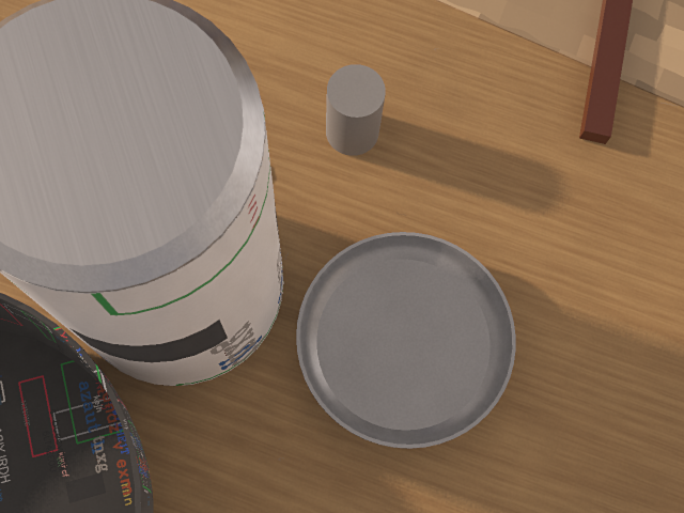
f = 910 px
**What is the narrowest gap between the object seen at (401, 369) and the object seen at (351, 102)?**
~33 mm

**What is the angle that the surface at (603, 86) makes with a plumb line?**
~90 deg

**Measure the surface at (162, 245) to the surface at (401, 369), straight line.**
~131 mm

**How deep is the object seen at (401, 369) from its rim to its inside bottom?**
~9 mm

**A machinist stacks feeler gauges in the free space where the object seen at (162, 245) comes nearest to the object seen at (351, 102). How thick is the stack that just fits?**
~36 mm

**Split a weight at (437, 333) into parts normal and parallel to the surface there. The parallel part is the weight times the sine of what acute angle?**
~0 deg

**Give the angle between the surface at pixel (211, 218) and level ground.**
~45 deg

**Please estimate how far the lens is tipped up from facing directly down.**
~17 deg

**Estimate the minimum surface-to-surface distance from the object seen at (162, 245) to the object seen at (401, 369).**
~7 mm

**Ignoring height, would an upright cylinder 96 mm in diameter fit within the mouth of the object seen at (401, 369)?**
no

